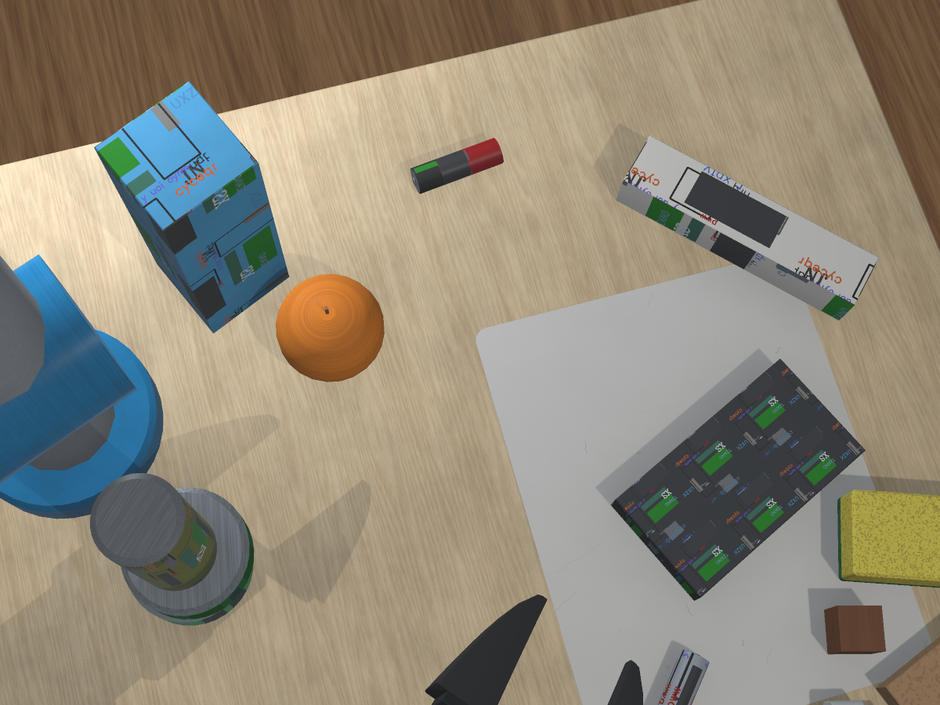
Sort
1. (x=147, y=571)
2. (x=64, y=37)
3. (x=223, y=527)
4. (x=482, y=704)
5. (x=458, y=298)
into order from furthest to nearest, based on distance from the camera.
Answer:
(x=64, y=37) → (x=458, y=298) → (x=223, y=527) → (x=147, y=571) → (x=482, y=704)

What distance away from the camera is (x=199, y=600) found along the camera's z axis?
85.3cm

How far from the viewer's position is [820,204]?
40.46 inches

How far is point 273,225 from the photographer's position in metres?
0.891

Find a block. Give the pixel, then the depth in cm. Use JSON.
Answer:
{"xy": [855, 630], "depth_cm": 90.3}

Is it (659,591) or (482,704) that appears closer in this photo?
(482,704)

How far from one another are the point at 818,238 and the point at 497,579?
34.7cm

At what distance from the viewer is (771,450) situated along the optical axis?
37.12 inches

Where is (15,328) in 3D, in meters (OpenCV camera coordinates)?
(-0.255, -0.013, 0.735)

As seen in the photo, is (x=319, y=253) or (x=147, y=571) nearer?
(x=147, y=571)

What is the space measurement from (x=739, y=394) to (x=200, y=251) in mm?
398

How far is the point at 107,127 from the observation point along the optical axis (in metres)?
1.774

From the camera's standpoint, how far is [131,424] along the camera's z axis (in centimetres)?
91.9

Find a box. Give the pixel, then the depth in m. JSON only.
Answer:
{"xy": [737, 479], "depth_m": 0.936}

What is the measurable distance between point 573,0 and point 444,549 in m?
1.134

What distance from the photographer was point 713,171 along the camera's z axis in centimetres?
98.8

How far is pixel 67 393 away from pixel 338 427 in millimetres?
230

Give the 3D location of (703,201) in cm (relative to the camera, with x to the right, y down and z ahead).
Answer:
(17.5, -11.3, 98.0)

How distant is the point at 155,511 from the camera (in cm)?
73.4
